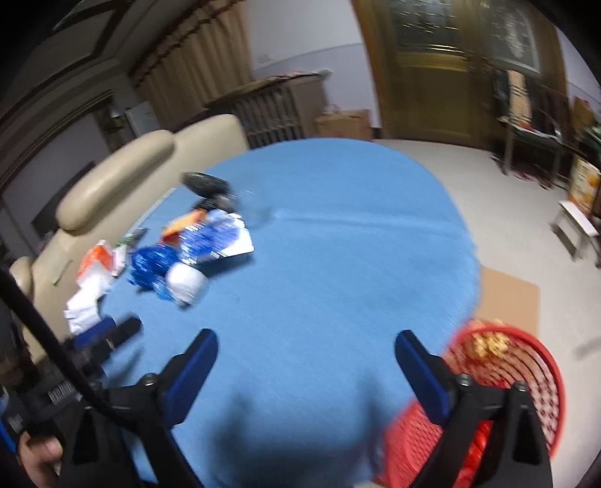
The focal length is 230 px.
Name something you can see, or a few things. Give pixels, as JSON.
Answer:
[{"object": "red mesh plastic basket", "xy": [526, 375]}]

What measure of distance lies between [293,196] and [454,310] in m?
0.326

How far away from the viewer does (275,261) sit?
299mm

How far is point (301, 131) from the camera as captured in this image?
1888 millimetres

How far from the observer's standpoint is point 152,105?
281.5 cm

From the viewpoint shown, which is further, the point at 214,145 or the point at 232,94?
the point at 232,94

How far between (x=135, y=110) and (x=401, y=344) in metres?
4.855

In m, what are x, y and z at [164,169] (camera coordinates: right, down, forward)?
(-0.509, -0.352, 0.683)

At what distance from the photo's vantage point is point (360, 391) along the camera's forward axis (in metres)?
0.163

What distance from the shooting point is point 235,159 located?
28.76 inches

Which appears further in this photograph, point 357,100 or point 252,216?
point 357,100

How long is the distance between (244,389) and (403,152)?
2.263 metres

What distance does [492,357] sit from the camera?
0.710ft

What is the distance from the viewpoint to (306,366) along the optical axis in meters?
0.192

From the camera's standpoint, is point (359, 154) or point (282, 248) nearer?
point (282, 248)

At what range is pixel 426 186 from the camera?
1.110 ft

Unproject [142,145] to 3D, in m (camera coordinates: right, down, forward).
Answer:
(-0.557, -0.412, 0.572)

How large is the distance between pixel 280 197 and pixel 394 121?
2353 millimetres
